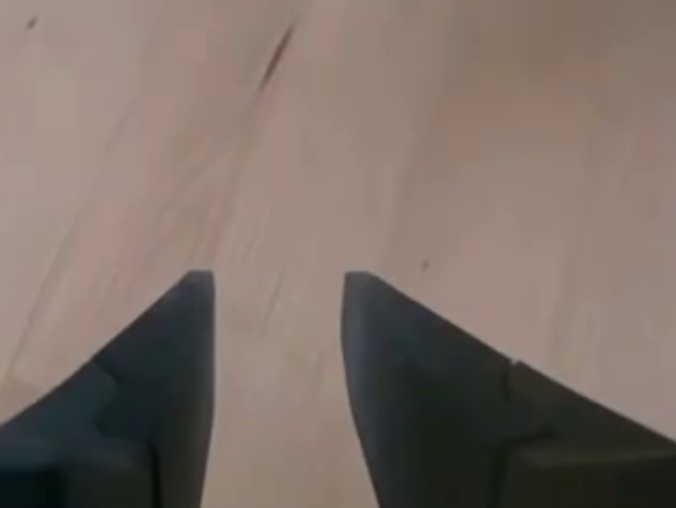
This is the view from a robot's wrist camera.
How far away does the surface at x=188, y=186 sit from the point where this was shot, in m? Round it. Somewhere near 0.21 m.
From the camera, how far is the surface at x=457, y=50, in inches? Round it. It's about 9 in away.
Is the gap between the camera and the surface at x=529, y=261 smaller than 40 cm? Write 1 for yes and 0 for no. 1
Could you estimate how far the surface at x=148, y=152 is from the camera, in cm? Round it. Looks like 21 cm.
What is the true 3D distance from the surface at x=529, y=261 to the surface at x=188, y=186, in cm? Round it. That's roughly 10 cm.
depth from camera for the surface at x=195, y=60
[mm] I'd estimate 224 mm.
